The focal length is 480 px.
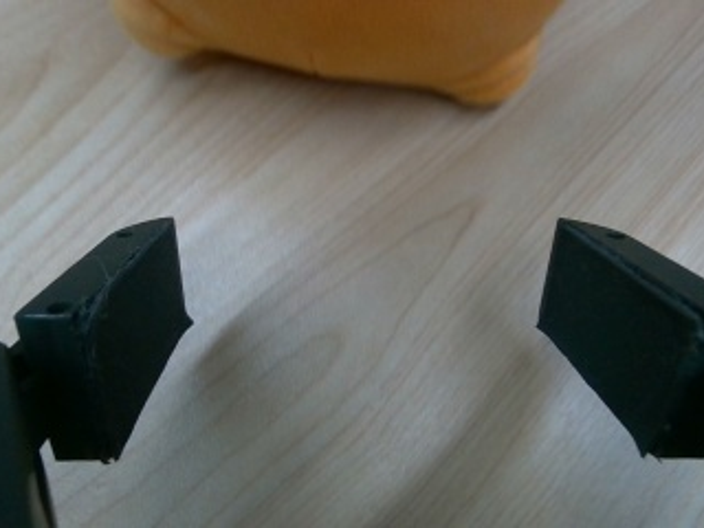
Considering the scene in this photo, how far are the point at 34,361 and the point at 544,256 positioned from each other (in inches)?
4.40

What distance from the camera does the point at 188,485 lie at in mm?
100

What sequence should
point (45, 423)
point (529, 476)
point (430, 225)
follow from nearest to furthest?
point (45, 423) → point (529, 476) → point (430, 225)

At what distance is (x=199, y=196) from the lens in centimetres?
12.8

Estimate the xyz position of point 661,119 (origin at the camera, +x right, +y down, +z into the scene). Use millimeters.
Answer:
(90, -42, 142)

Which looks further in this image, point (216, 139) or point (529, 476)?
point (216, 139)

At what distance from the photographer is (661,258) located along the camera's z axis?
0.081 metres

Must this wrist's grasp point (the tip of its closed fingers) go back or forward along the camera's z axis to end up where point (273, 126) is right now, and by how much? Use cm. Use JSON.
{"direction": "forward", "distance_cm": 3.0}

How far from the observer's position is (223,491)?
10.0 centimetres

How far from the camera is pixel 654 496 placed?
0.102m

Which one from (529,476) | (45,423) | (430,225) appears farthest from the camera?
(430,225)

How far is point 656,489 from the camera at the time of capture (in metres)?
0.102

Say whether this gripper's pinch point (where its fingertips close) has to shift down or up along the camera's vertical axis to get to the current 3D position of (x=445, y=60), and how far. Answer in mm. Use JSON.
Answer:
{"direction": "up", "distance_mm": 47}

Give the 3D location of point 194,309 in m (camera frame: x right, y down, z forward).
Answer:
(-0.039, 0.011, 0.116)

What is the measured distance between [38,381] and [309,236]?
2.82 inches

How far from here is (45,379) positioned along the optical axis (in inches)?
2.60

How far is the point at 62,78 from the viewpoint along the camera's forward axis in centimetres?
14.5

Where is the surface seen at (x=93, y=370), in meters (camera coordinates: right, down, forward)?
(-0.037, 0.015, 0.066)

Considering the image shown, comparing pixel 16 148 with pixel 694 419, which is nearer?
pixel 694 419

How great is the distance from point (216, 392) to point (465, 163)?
3.50 inches

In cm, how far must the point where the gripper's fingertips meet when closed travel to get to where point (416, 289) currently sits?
2.2

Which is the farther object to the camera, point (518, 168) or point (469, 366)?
point (518, 168)

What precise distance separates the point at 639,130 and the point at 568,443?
9.2 cm

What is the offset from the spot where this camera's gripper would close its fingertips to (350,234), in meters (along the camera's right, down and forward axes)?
(-0.001, -0.003, 0.017)

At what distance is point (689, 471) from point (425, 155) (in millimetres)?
96

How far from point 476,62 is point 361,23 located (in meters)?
0.032

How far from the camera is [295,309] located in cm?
11.6
